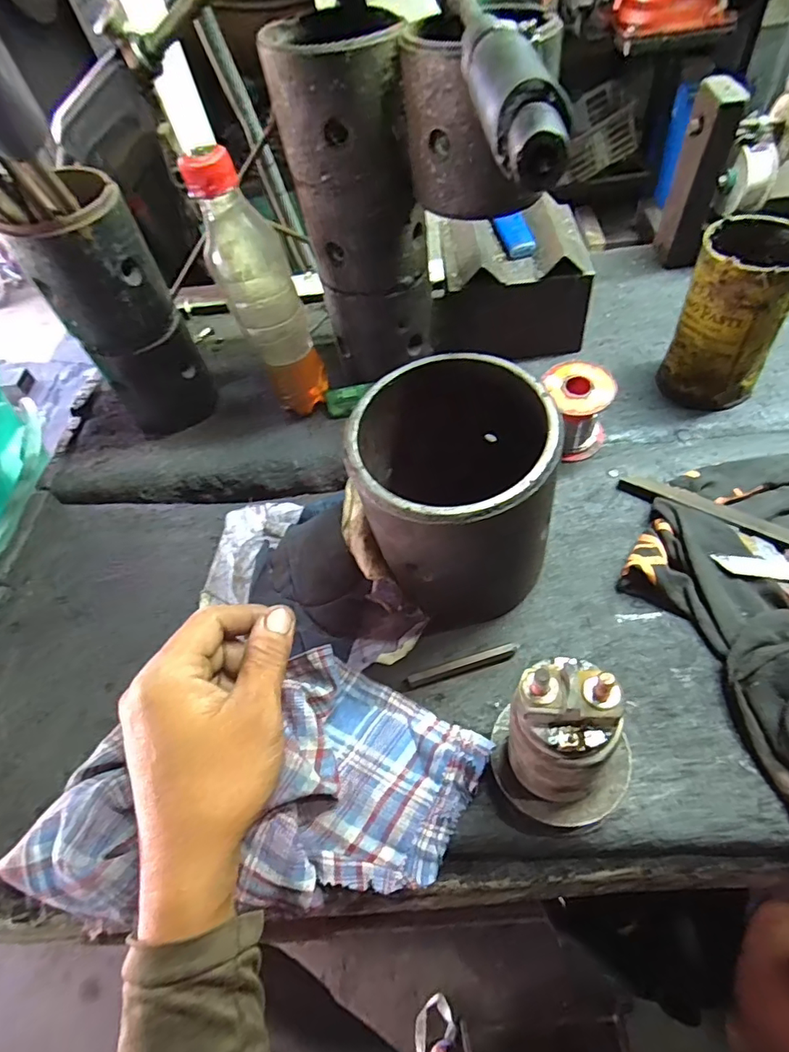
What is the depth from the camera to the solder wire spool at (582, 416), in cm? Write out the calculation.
Opposite edges: (575, 360), (575, 462)
True size parallel to the image plane ~ 7.7 cm
Size in the image = 462 - 360 = 102 px
Focal length ~ 520 px
Depth = focal length * true size / size in the image = 520 * 7.7 / 102 = 39.3 cm
